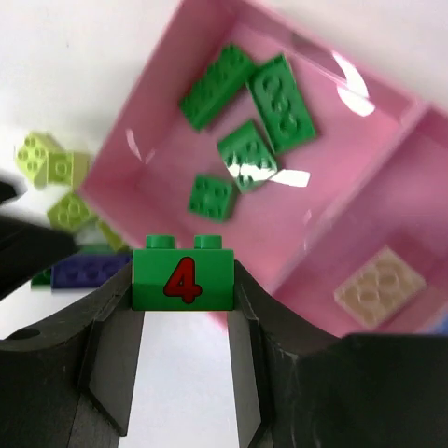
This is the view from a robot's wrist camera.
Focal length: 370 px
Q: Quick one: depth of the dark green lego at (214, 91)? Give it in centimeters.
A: Approximately 27 cm.
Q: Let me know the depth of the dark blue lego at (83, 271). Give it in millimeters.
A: Looks like 301 mm.
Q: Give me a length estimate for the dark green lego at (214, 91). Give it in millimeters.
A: Roughly 62 mm at its longest.
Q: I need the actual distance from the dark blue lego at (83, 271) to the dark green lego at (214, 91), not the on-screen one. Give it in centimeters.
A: 18 cm
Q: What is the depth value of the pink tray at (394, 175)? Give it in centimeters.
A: Its depth is about 24 cm.
